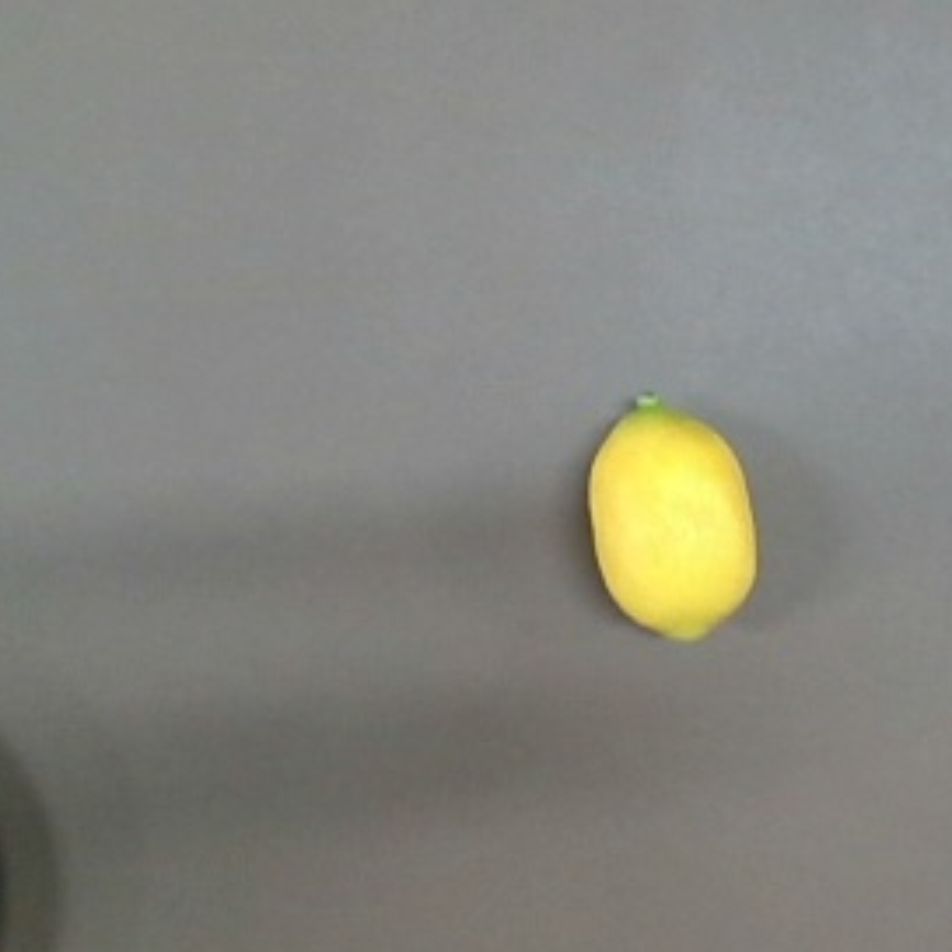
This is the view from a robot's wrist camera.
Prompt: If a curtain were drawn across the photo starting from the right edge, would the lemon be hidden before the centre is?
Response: Yes

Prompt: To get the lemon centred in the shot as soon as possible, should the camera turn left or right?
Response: Right

